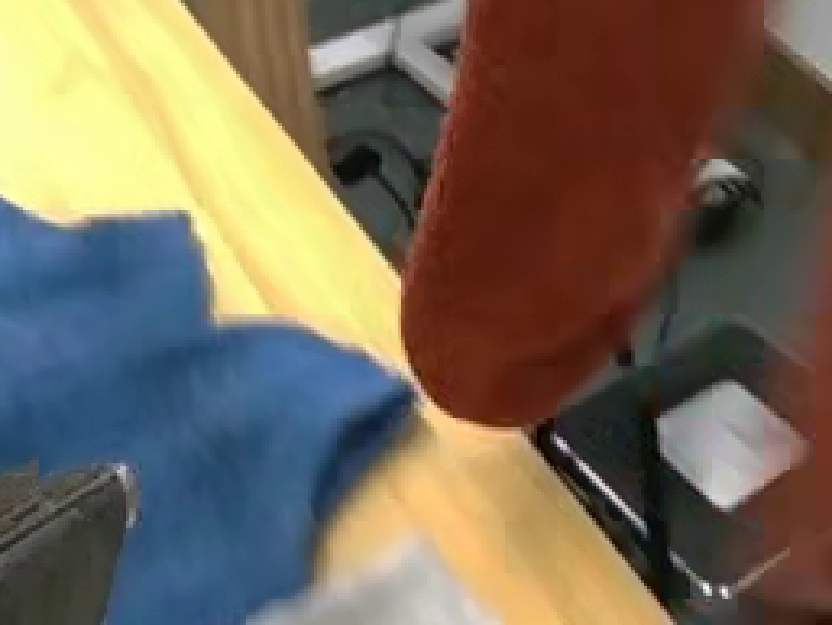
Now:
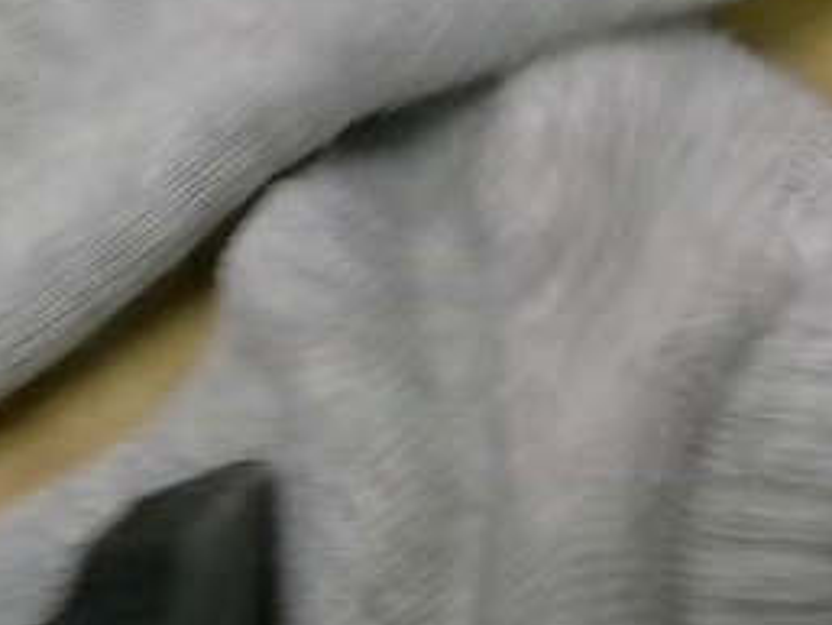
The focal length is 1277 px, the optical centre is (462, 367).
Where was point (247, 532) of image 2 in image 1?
on the gripper
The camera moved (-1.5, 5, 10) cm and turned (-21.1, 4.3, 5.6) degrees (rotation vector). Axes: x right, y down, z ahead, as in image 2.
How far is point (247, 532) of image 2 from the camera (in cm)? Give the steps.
Same point in image 1: it moves with the camera, so can't triangulate
Depth ≈ 8.3 cm
